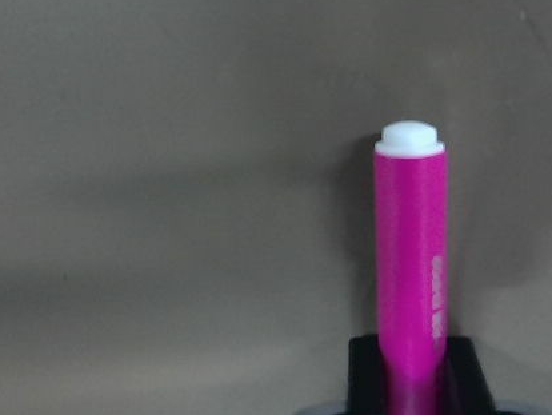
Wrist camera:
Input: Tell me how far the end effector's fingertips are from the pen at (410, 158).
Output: ~6.3 cm.
